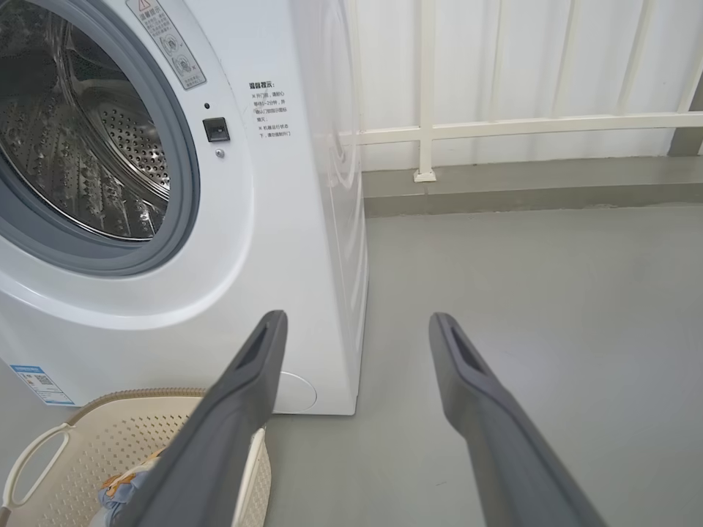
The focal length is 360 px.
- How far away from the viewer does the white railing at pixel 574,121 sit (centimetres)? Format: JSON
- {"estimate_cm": 102.9}
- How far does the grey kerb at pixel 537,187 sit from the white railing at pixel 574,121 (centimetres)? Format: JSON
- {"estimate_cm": 21.4}
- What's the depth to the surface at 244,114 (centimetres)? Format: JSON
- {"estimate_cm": 30.5}
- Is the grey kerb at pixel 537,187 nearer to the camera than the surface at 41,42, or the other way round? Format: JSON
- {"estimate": "surface at 41,42"}
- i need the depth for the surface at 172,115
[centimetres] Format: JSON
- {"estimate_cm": 32.4}
